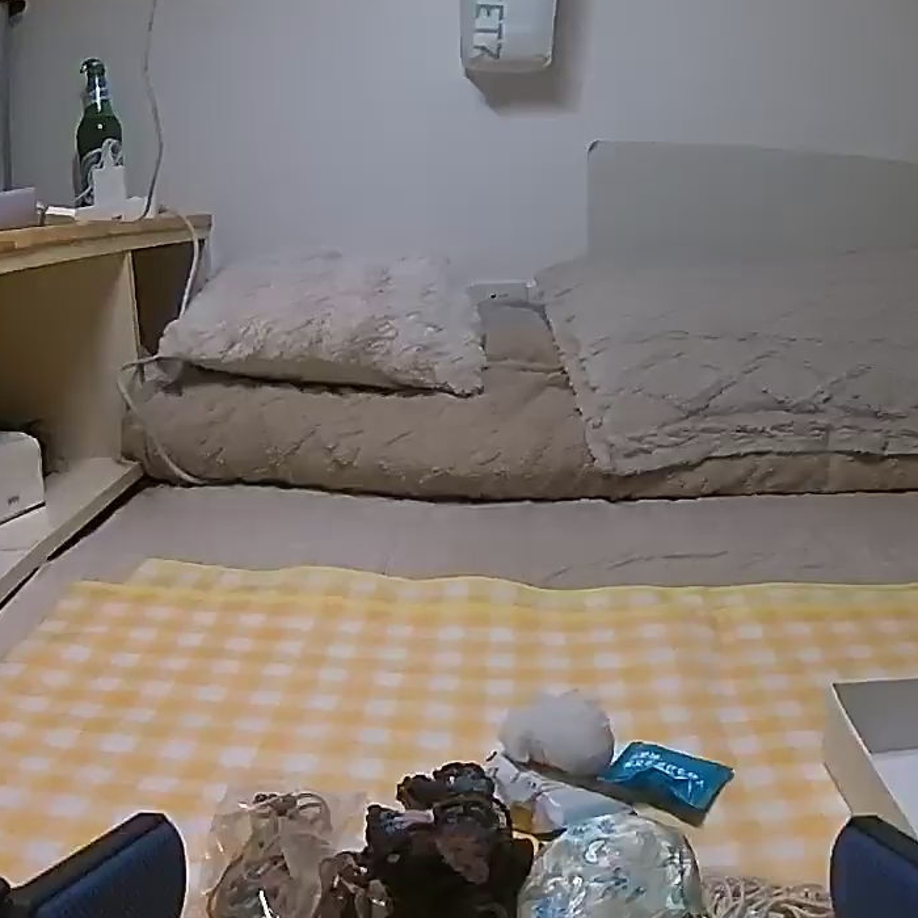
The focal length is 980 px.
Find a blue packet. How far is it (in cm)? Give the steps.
Position in the image: (666, 777)
Edges: (615, 760), (717, 796)
Size in pixels = √((717 - 615)² + (796 - 760)²) = 108 px
Physical size ≈ 6.4 cm
Distance = focal length · physical size / size in pixels = 980 · 6.4 / 108 = 58.1 cm
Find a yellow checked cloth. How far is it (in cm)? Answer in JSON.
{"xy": [171, 689], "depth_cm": 64.7}
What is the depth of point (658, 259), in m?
1.403
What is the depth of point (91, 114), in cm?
122.5
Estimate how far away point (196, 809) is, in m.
0.517
